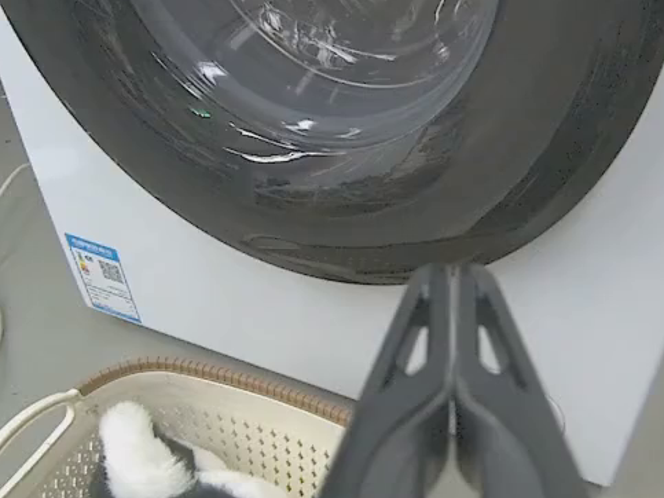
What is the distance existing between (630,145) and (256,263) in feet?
1.150

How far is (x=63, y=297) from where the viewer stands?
34.57 inches

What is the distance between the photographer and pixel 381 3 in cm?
46.1

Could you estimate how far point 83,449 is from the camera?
1.903ft

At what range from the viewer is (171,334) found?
772 millimetres

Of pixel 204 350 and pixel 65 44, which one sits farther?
pixel 204 350

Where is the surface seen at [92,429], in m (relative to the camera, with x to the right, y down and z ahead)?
(-0.191, 0.146, 0.581)

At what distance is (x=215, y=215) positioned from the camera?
55.2 cm

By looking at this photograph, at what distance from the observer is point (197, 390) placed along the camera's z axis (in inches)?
23.07

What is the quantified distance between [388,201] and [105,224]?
1.160ft

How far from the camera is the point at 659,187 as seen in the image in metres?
0.396

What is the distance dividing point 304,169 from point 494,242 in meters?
0.153

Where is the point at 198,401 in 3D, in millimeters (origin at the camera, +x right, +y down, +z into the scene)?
(-110, 127, 592)

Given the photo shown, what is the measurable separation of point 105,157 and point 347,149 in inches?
9.98

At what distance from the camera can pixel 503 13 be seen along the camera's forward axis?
36.1 cm

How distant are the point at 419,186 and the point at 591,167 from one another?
11.9 centimetres

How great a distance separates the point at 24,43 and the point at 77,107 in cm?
5.9

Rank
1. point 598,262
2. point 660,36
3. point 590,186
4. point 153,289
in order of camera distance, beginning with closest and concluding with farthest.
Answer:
point 660,36
point 590,186
point 598,262
point 153,289

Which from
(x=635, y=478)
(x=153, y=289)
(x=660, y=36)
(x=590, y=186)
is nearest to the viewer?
(x=660, y=36)

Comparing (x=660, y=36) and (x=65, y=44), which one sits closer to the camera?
(x=660, y=36)

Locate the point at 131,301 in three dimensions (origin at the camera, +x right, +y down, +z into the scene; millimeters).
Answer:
(-213, 56, 768)

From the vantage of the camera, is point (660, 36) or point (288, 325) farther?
point (288, 325)

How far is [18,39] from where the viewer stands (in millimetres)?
549
